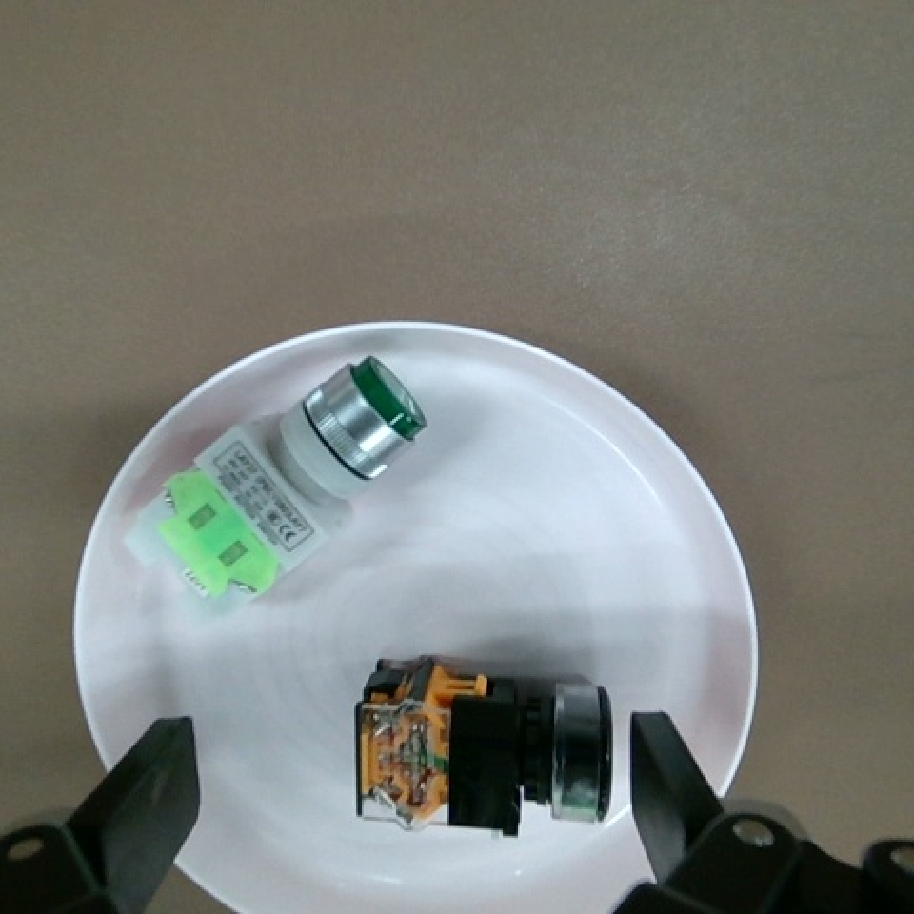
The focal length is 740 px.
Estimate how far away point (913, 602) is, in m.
0.205
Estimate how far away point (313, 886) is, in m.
0.224
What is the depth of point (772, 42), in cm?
18.3
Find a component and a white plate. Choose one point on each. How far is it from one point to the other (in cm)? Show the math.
Component: at (454, 737), depth: about 19.1 cm
White plate: at (543, 534), depth: about 20.6 cm
Gap across the image: about 5.7 cm
Depth gap = 20.6 - 19.1 = 1.5 cm
Straight-line distance = sqrt(gap across the image^2 + depth gap^2) = sqrt(5.7^2 + 1.5^2) = 5.9 cm
